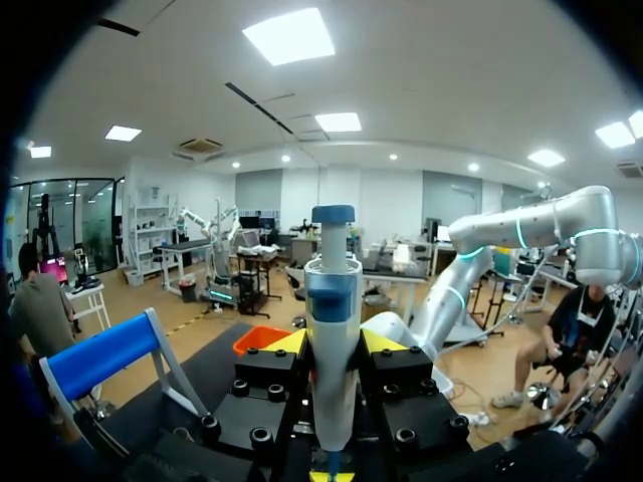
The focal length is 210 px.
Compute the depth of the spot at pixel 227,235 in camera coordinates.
3.02 m
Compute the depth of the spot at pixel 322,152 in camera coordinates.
3.96 m
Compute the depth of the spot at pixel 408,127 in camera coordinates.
2.63 m
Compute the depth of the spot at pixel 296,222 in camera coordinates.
5.47 m
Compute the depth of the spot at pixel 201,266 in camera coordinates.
4.30 m
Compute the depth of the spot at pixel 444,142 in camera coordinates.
2.90 m
